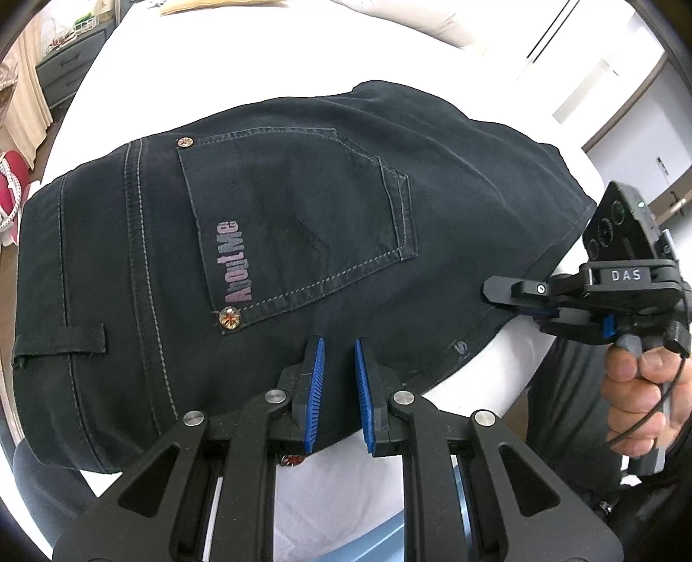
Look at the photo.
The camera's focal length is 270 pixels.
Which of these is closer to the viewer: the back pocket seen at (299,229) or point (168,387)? point (168,387)
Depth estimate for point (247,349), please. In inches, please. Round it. approx. 5 in
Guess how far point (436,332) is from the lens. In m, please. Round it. approx. 0.15 m
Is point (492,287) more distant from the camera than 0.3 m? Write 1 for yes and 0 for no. 0
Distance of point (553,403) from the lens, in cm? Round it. approx. 21 cm
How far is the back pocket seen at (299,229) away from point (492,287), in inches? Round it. approx. 5 in
